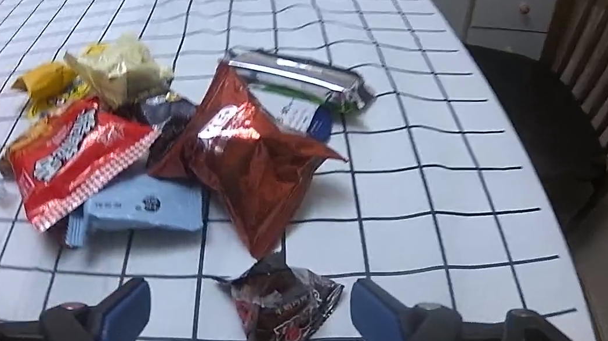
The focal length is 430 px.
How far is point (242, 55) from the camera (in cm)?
33.6
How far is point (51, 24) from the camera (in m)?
0.47
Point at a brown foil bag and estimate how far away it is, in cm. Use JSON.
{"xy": [255, 162], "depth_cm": 23.7}
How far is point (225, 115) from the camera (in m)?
0.24
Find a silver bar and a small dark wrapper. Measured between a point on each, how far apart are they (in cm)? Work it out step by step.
Silver bar: at (301, 78), depth ≈ 31.0 cm
Small dark wrapper: at (284, 312), depth ≈ 19.6 cm
Offset in the image plane ≈ 14.0 cm
Depth offset = 31.0 - 19.6 = 11.4 cm
Total distance = sqrt(offset in the image plane^2 + depth offset^2) = sqrt(14.0^2 + 11.4^2) = 18.1 cm
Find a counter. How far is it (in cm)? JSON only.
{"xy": [406, 116], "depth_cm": 31.1}
